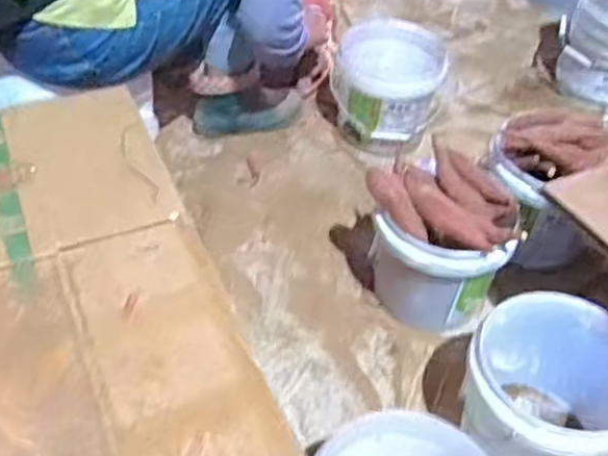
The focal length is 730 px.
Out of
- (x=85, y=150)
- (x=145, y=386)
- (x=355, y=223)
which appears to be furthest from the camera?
(x=355, y=223)

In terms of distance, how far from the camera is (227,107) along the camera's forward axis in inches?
56.35

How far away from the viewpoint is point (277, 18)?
1189 millimetres

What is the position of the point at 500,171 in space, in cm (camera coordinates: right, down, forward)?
(32.2, -9.3, 118.9)

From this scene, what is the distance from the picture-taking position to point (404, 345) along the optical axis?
1.139 m

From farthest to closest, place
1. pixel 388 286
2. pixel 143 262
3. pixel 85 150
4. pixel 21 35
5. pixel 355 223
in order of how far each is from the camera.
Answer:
1. pixel 355 223
2. pixel 388 286
3. pixel 21 35
4. pixel 85 150
5. pixel 143 262

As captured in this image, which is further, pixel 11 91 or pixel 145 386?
pixel 11 91

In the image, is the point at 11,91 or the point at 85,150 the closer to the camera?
the point at 85,150

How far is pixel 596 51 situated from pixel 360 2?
633mm

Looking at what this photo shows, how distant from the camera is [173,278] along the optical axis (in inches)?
30.57

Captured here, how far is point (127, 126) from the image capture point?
3.220 feet

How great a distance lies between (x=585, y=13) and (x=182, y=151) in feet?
3.065

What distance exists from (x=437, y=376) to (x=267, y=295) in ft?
0.994

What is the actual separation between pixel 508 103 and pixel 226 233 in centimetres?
75.9

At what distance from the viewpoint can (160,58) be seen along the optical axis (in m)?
1.199

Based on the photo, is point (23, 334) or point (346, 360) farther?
point (346, 360)

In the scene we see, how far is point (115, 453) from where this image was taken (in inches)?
25.09

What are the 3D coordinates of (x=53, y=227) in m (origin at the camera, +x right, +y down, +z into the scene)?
(-0.286, -0.001, 0.826)

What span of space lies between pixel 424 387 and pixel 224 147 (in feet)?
2.121

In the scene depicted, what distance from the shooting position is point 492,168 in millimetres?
1213

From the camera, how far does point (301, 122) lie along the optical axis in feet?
4.994

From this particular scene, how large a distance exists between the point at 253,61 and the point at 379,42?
0.869ft

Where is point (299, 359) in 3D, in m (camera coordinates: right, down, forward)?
(-0.007, 0.201, 1.114)
